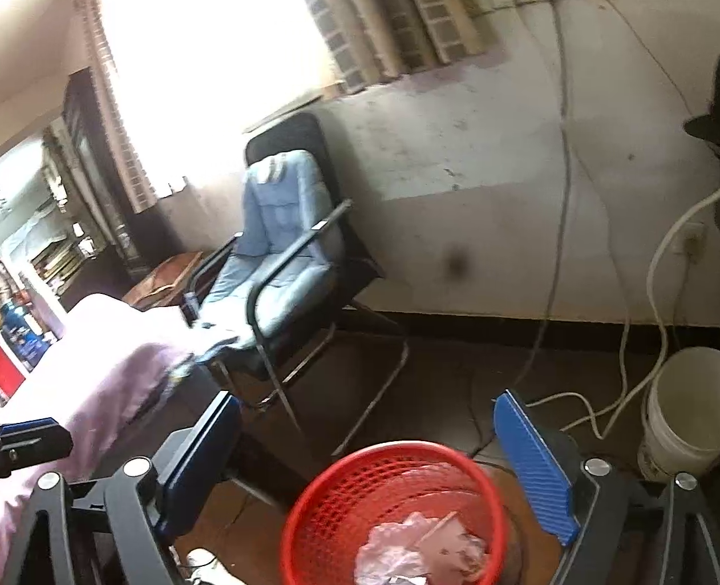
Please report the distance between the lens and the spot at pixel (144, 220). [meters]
1.734

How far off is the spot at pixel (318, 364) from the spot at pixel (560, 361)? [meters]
0.925

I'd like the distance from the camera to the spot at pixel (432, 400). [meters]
1.058

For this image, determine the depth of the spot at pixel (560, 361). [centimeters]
93.3

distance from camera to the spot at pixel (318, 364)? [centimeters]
141.6

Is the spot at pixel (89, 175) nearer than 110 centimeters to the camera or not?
No.

